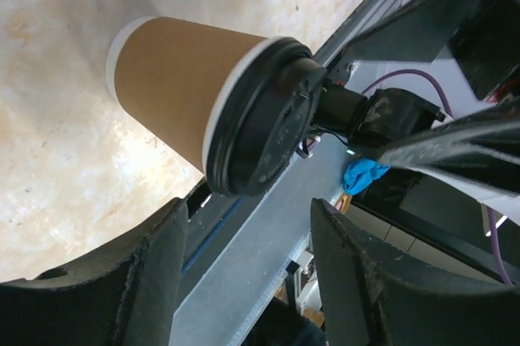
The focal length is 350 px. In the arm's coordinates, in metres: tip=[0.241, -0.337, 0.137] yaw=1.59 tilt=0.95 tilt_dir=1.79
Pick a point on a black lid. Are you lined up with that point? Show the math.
Black lid: pixel (266, 112)
Going straight down, the gripper lands at: (79, 114)
Offset right in the image ≈ 0.028 m
Offset up in the image ≈ 0.028 m
Image right, in the arm's axes = (cos(yaw), sin(yaw)) = (cos(1.59), sin(1.59)) = (-0.019, 1.000)
Image up, in the arm's axes = (-sin(yaw), cos(yaw)) = (-1.000, -0.019)
Move = offset right × image right + offset up × image up = 0.028 × (-0.019, 1.000) + 0.028 × (-1.000, -0.019) = (-0.029, 0.027) m
Goal = tip + move = (0.241, -0.337) + (-0.029, 0.027) = (0.212, -0.310) m
Distance to move = √((-0.029)² + 0.027²) = 0.040 m
Lined up (within 0.02 m)? 0.040 ≥ 0.02, so no
